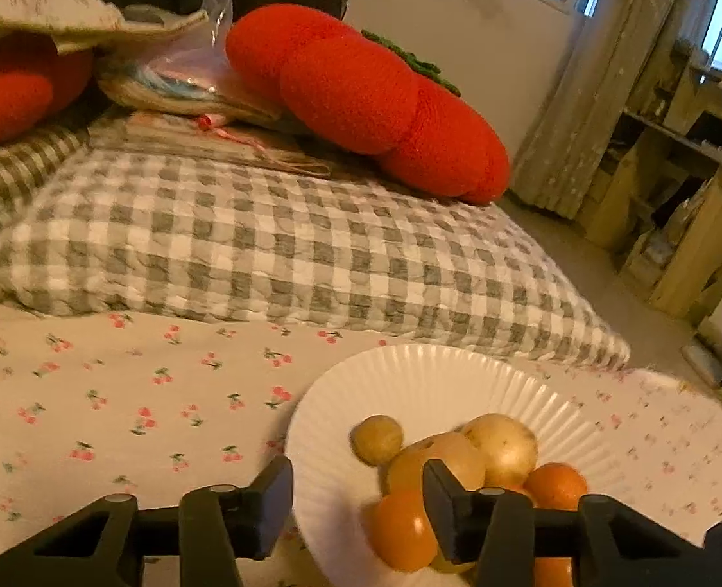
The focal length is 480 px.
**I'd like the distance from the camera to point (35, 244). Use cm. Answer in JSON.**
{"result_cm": 27.0}

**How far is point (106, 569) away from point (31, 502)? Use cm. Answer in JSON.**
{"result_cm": 18.0}

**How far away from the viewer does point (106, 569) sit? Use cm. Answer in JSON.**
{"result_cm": 5.9}

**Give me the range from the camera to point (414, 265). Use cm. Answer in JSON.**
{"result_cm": 37.9}

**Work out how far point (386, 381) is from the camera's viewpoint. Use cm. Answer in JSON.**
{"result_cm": 28.0}

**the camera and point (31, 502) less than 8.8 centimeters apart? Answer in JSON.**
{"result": false}

